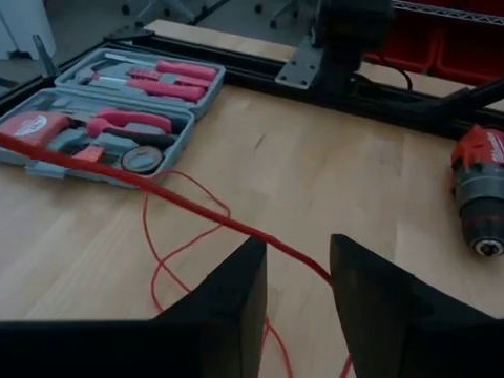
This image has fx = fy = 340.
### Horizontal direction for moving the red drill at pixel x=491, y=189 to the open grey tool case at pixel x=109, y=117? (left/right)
left

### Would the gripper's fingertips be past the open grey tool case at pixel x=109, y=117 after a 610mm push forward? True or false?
true

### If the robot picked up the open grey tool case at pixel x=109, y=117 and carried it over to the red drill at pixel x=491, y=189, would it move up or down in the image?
down

